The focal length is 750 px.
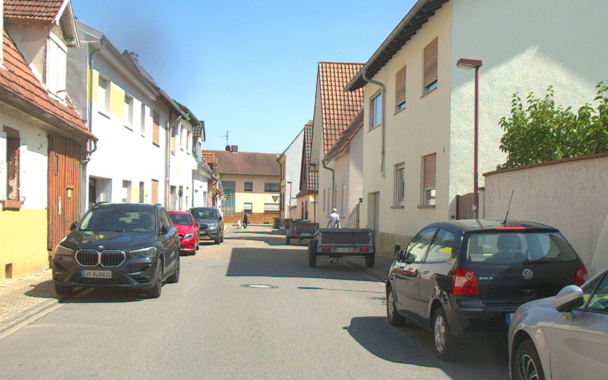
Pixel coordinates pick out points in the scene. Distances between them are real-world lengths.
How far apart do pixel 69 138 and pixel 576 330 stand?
16.4 m

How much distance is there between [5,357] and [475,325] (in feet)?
16.2

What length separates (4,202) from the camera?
13937 mm

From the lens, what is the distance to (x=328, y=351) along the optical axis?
8.28 m

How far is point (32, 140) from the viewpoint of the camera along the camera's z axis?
52.5 feet

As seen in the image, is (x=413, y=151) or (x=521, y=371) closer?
(x=521, y=371)

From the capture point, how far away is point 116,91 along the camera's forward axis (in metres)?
24.5

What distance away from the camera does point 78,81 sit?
21.0 metres

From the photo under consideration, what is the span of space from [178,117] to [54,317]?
3007 centimetres

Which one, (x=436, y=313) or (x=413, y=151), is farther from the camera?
(x=413, y=151)

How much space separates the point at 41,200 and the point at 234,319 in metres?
8.17

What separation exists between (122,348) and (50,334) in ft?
4.99

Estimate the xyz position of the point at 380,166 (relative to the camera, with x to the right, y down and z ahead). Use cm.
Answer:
(268, -77, 2641)

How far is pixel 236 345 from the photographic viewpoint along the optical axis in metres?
8.46

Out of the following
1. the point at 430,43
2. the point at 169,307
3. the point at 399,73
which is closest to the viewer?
the point at 169,307

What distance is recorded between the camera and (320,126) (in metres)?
45.5

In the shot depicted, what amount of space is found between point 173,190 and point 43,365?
3305cm

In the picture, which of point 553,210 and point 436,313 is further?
point 553,210

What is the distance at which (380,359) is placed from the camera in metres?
7.96

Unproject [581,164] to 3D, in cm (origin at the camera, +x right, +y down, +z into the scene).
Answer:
(404, -35, 1113)

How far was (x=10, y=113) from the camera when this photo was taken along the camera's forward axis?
1442cm

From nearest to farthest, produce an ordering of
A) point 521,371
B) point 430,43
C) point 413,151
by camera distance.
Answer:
point 521,371 → point 430,43 → point 413,151

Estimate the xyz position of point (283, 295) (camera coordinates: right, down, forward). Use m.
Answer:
(-0.37, 1.83, 13.61)
